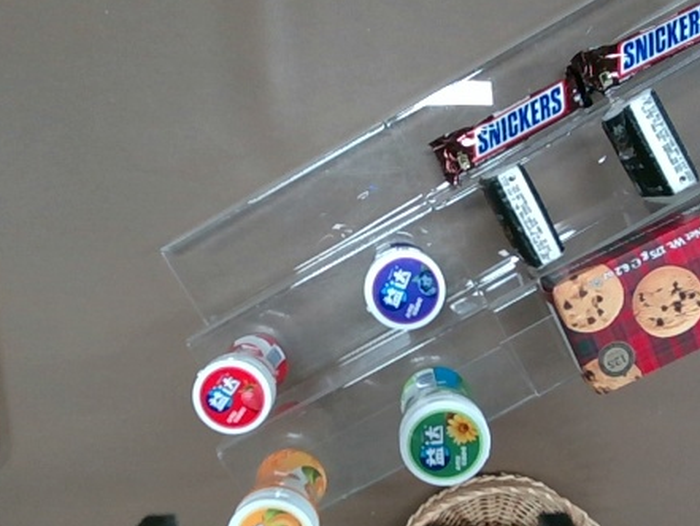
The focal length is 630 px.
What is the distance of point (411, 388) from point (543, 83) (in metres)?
0.297

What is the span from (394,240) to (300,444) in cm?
18.6

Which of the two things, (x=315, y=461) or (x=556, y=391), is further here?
(x=556, y=391)

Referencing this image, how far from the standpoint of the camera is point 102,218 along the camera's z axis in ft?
1.948

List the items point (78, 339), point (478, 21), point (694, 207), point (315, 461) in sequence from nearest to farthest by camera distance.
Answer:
point (694, 207) < point (315, 461) < point (478, 21) < point (78, 339)

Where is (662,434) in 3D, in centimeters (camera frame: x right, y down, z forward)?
(30.2, 16.6, 57.9)

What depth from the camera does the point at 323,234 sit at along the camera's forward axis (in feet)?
1.895

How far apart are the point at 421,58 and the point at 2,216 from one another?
15.72 inches

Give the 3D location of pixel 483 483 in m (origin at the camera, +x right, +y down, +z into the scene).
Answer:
(0.128, 0.212, 0.584)

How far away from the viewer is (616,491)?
59.1 centimetres

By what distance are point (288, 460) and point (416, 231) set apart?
23.4 cm

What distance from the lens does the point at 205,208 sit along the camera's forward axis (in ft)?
1.920

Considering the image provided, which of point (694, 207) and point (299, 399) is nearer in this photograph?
point (694, 207)

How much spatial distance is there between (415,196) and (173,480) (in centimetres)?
36.2

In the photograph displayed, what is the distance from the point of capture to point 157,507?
24.69 inches

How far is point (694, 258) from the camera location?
1.236 ft

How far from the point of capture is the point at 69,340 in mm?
611

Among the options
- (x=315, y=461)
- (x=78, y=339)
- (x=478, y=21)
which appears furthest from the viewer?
(x=78, y=339)

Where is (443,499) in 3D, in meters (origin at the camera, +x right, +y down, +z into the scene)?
(0.089, 0.226, 0.584)

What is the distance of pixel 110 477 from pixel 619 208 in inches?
21.50

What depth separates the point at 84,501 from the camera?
632 millimetres

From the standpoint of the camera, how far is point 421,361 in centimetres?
56.5

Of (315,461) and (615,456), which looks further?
(615,456)
